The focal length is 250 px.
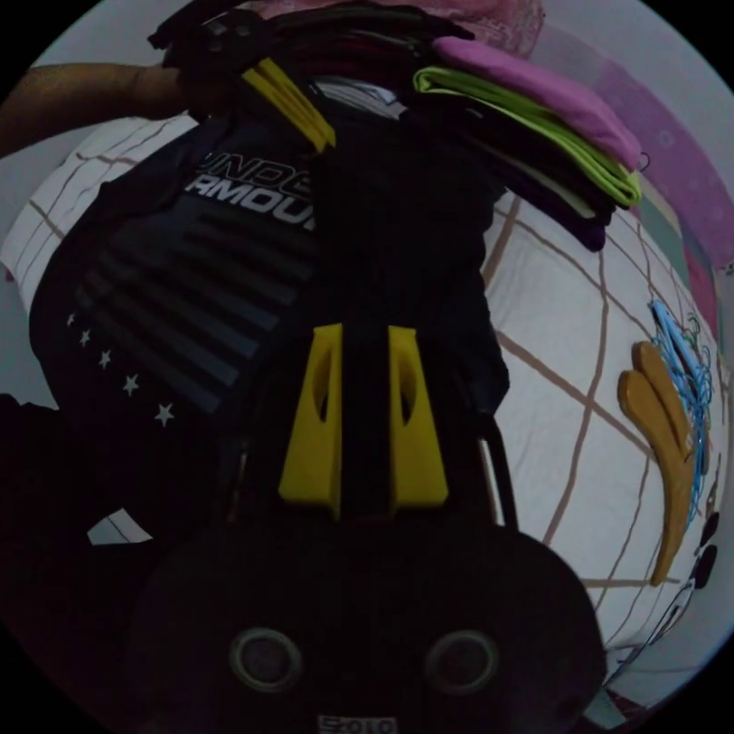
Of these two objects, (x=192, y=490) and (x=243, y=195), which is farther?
(x=243, y=195)

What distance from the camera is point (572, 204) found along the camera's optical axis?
1.157 feet

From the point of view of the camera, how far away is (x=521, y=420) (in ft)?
0.93

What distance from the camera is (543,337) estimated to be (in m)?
0.32

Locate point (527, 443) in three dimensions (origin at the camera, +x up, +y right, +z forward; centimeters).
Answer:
(-9.8, 20.5, 27.7)

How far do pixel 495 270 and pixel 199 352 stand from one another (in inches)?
16.64

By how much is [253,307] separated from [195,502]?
239mm

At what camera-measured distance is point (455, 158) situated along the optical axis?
0.39m

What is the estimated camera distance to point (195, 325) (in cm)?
27.1

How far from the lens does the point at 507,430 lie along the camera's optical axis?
278 millimetres

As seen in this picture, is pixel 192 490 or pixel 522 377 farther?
pixel 522 377

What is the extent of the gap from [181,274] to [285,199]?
0.19m

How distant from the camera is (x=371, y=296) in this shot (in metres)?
0.30

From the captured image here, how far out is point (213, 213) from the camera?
31.0 centimetres

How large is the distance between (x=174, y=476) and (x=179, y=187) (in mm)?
476

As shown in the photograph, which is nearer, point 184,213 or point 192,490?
point 192,490

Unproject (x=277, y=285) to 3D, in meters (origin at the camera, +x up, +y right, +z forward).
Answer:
(0.101, -0.112, 0.294)

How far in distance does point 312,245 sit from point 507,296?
0.936ft

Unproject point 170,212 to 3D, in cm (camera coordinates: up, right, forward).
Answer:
(25.9, -33.4, 30.3)

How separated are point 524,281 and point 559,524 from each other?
1.210ft

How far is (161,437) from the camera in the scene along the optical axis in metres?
0.23
